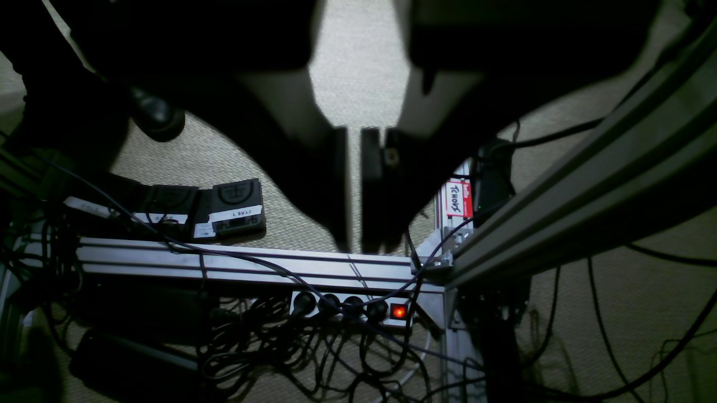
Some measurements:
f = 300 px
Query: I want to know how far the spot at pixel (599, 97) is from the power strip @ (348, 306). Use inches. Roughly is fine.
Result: 33 inches.
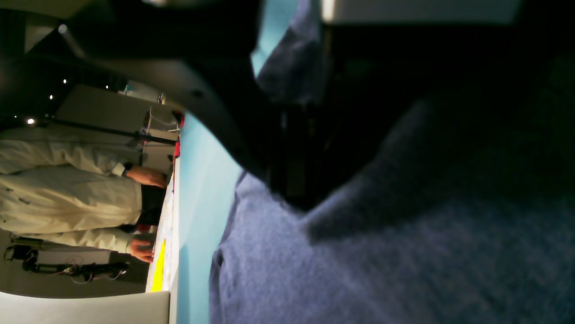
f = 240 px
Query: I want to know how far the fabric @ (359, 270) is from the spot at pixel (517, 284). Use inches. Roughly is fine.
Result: 2 inches.
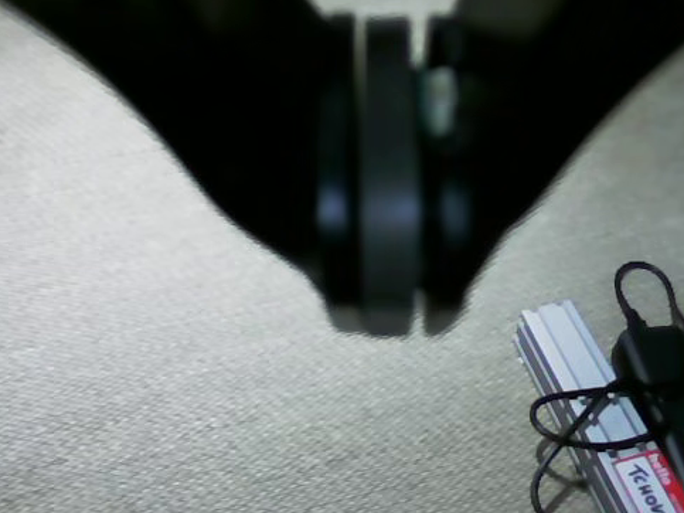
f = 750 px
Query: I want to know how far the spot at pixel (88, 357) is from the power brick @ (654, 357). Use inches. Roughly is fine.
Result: 24 inches.
